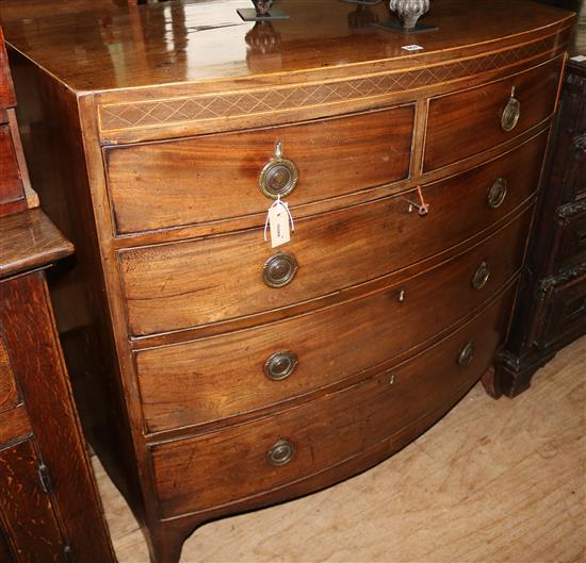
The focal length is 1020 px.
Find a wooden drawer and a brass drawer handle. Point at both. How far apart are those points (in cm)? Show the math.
Wooden drawer: pixel (316, 249), depth ≈ 187.0 cm
Brass drawer handle: pixel (278, 175), depth ≈ 174.3 cm
Difference across the image ≈ 14.2 cm
Depth difference = 187.0 − 174.3 = 12.7 cm
Straight-line distance = √(difference across the image² + depth difference²) = √(14.2² + 12.7²) = 19.1 cm
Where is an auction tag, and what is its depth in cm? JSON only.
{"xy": [279, 224], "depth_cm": 178.2}
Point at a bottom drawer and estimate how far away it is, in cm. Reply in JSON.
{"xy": [323, 425], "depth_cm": 212.3}
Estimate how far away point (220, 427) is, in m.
1.981
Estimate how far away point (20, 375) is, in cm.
174.4
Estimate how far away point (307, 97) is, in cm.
169.7
